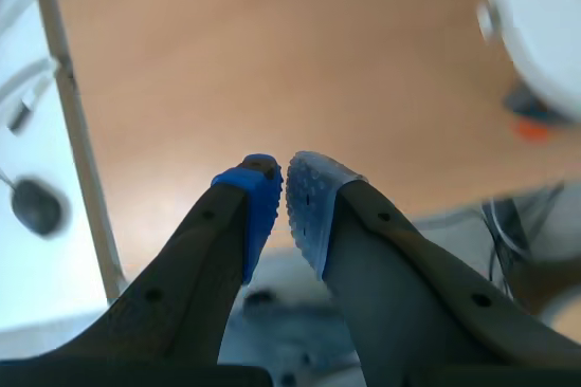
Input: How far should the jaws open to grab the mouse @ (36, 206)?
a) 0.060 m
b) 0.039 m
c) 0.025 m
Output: a
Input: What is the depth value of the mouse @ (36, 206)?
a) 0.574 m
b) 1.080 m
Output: a
